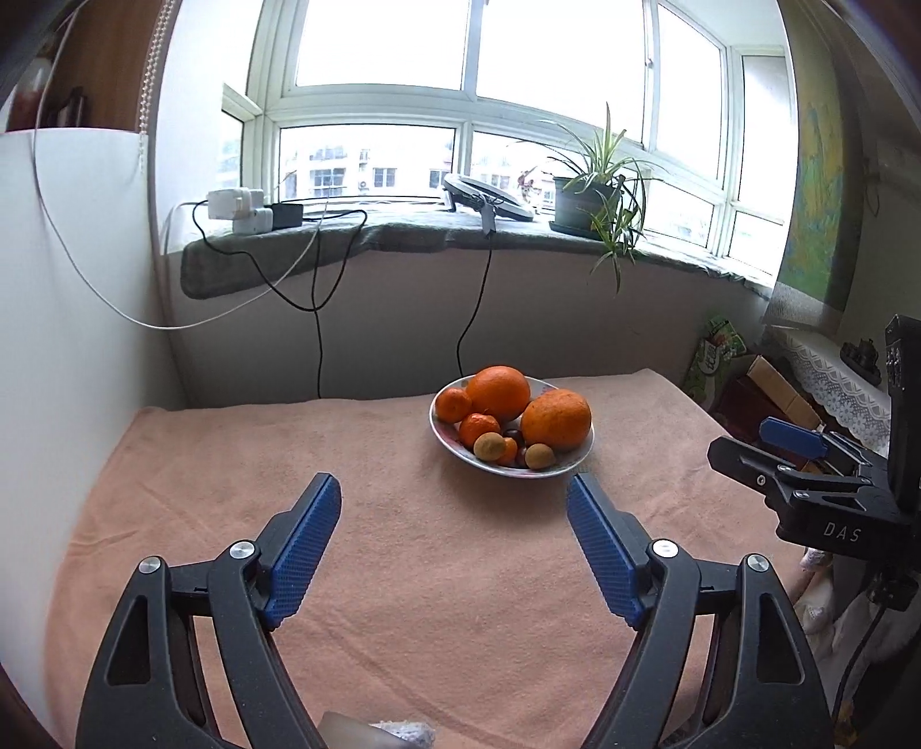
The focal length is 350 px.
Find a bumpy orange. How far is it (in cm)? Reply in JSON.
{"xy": [558, 419], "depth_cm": 32.1}
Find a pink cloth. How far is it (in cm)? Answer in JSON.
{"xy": [452, 606], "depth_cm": 21.6}
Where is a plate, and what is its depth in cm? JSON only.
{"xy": [446, 432], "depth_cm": 35.0}
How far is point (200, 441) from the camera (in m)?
0.325
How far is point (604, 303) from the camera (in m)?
0.636
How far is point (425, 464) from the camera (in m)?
0.345
